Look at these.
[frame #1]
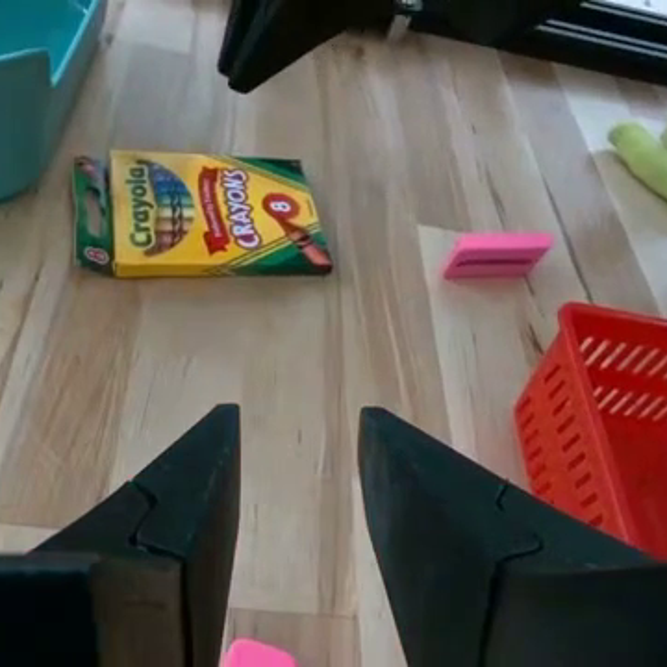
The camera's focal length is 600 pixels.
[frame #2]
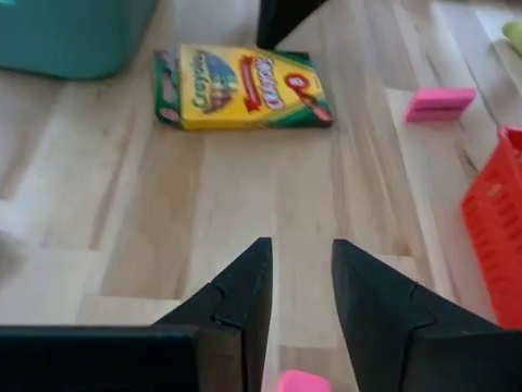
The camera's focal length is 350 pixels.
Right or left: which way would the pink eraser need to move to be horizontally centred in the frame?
left
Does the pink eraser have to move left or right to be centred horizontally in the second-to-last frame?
left
